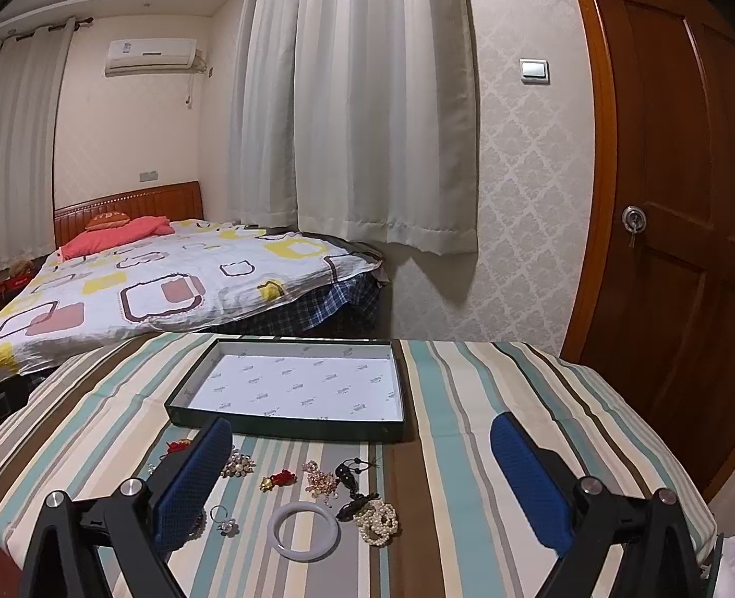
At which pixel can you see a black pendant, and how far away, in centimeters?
(351, 482), 30.7 centimeters

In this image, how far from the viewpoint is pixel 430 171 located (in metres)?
0.889

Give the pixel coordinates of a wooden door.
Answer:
(693, 234)

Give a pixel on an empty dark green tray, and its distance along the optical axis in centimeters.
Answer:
(286,425), 36.6 centimeters

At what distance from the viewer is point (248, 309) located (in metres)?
0.894

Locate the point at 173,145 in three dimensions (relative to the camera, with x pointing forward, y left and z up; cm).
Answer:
(226.0, 171.6, 143.6)

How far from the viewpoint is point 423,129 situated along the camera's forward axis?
85.4cm

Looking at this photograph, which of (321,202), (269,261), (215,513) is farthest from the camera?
(321,202)

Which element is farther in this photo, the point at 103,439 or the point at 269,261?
the point at 269,261

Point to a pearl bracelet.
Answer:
[377,521]

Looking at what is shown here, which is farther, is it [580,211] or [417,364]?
[580,211]

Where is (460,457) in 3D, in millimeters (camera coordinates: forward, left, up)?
(350, -119, -195)

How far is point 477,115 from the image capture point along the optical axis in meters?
0.834

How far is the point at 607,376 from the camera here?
2.372 ft

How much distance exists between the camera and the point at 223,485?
0.288 metres

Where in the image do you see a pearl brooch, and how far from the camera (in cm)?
(237, 465), 31.2 cm

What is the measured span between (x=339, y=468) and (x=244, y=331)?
0.689 metres

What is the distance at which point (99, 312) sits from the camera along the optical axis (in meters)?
0.647

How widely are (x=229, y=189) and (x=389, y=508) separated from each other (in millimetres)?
2029

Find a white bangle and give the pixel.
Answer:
(306,530)

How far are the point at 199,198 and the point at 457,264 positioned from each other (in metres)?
2.505

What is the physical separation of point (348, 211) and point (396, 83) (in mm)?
510

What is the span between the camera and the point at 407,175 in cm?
98.9
